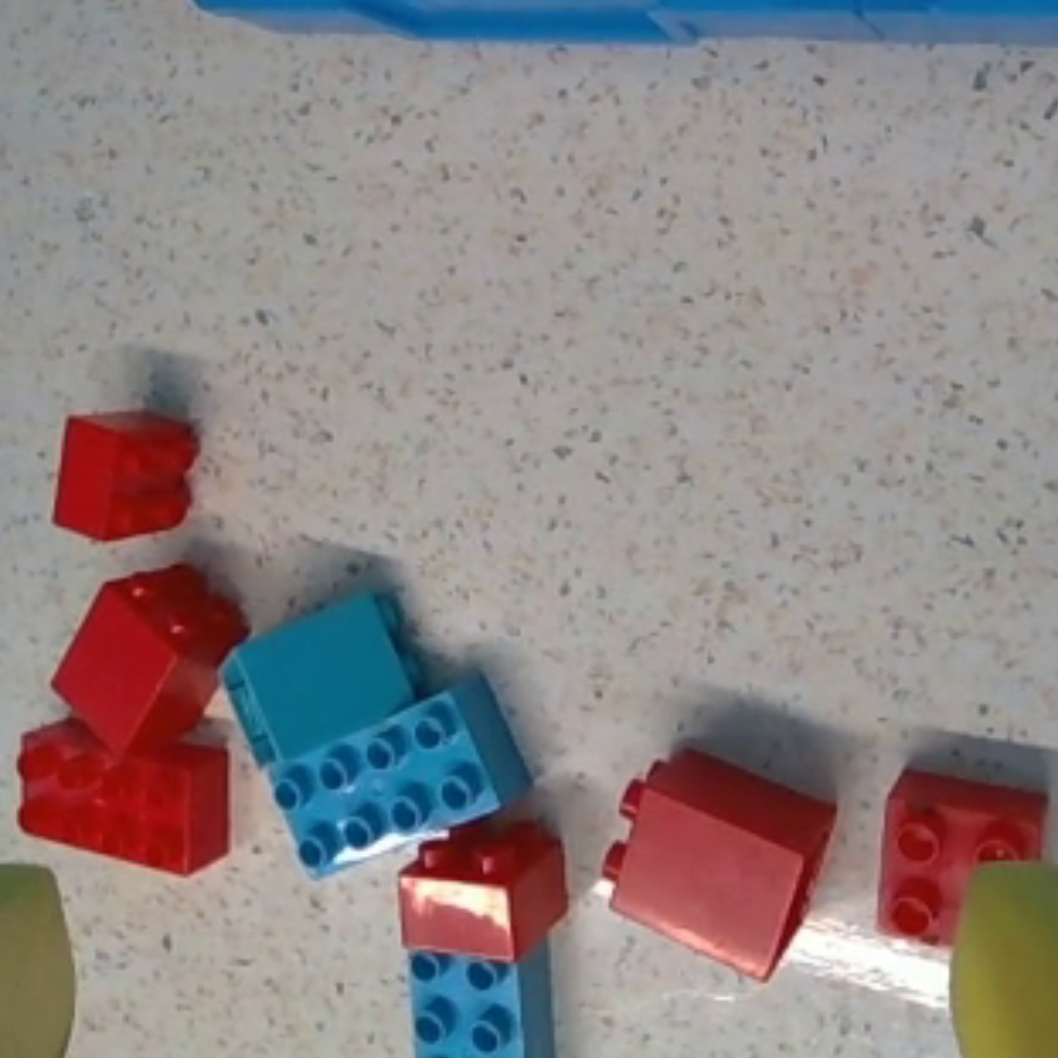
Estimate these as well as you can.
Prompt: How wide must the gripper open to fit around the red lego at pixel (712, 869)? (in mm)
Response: approx. 40 mm

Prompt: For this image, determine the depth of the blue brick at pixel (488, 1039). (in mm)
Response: approx. 331 mm

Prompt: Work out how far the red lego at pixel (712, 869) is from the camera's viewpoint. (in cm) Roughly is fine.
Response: approx. 29 cm

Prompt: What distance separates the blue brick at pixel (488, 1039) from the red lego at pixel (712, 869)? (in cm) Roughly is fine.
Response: approx. 9 cm

